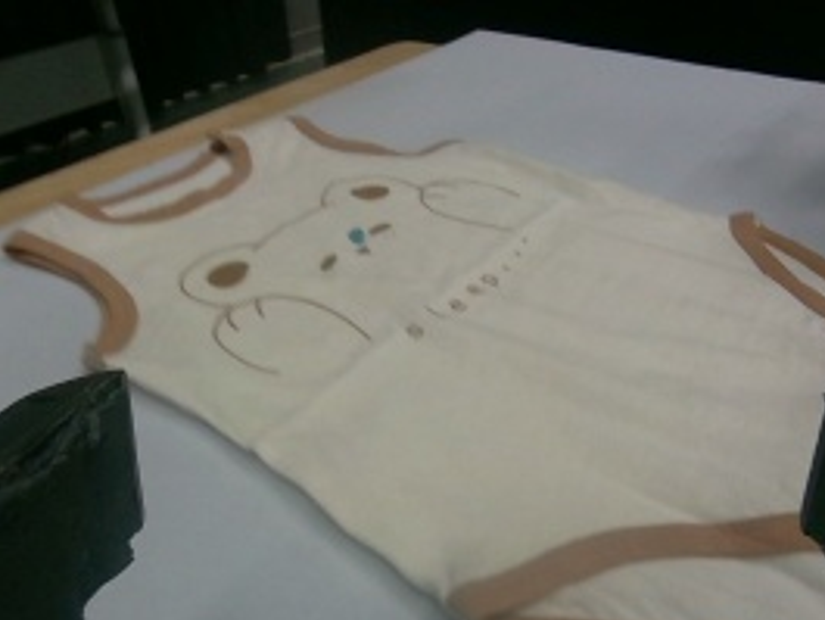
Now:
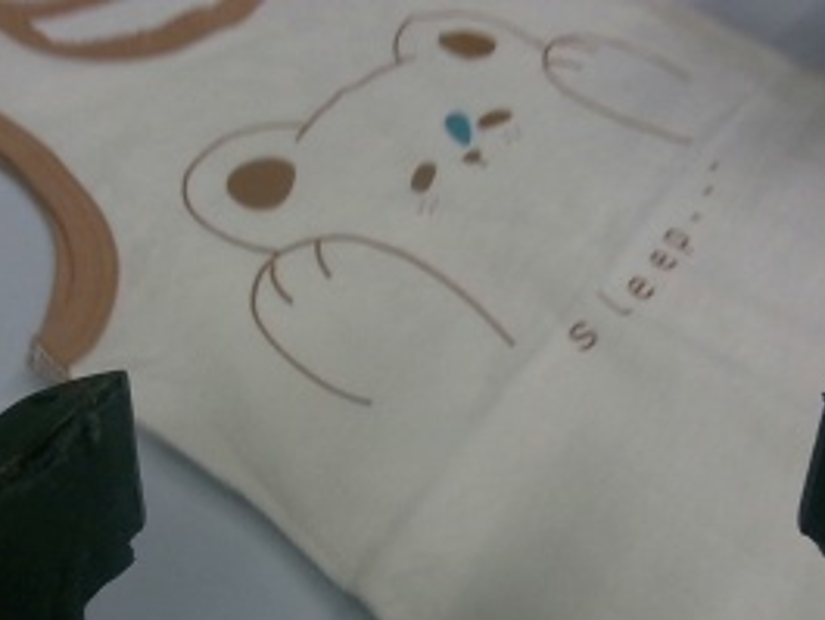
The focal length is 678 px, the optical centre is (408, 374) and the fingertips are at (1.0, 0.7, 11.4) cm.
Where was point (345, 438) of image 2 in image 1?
[259, 388]
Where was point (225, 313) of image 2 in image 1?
[197, 336]
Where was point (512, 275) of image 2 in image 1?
[375, 305]
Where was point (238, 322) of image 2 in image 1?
[204, 340]
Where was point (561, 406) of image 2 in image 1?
[394, 365]
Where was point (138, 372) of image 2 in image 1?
[142, 362]
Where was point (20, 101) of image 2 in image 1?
[89, 247]
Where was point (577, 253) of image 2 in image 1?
[420, 291]
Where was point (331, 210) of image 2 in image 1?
[268, 283]
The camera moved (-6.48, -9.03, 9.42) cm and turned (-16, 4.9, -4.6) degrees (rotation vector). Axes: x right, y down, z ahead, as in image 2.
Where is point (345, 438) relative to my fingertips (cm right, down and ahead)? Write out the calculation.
In image 1: (259, 388)
Lens distortion: small
With the camera's turn undone = (259, 388) rotated by (16, -4.9, 4.6) degrees = (197, 177)
Shift in y = 177 - 438 = -261 px
Pixels from centre = 177 - 374 = -197 px
Depth = (focal length * move down - pixels from centre * move ahead) / shift = (678 * (-9.03) - (-197) * 9.42) / (-261) = (-6122.34 - (-1855.74)) / (-261) = -4266.6 / (-261) = 16.3 cm
Right of the camera = (x - centre x) * depth / focal length = (345 - 408) * 16.3 / 678 = -1.5 cm
Down from the camera = (y - centre y) * depth / focal length = (438 - 374) * 16.3 / 678 = 1.5 cm
Offset = (right, down, depth) - fingertips = (-1.5, 1.5, 16.3) - (1.0, 0.7, 11.4) = (-2.5, 0.8, 4.9) cm
Would the fingertips close on that exact spot? no
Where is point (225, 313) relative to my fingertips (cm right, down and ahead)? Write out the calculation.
In image 1: (197, 336)
Lens distortion: small
With the camera's turn undone = (197, 336) rotated by (16, -4.9, 4.6) degrees = (128, 112)
Shift in y = 112 - 313 = -201 px
Pixels from centre = 112 - 374 = -262 px
Depth = (focal length * move down - pixels from centre * move ahead) / shift = (678 * (-9.03) - (-262) * 9.42) / (-201) = (-6122.34 - (-2468.04)) / (-201) = -3654.3 / (-201) = 18.2 cm
Right of the camera = (x - centre x) * depth / focal length = (225 - 408) * 18.2 / 678 = -4.9 cm
Down from the camera = (y - centre y) * depth / focal length = (313 - 374) * 18.2 / 678 = -1.6 cm
Offset = (right, down, depth) - fingertips = (-4.9, -1.6, 18.2) - (1.0, 0.7, 11.4) = (-5.9, -2.3, 6.8) cm
Would the fingertips close on that exact spot? no
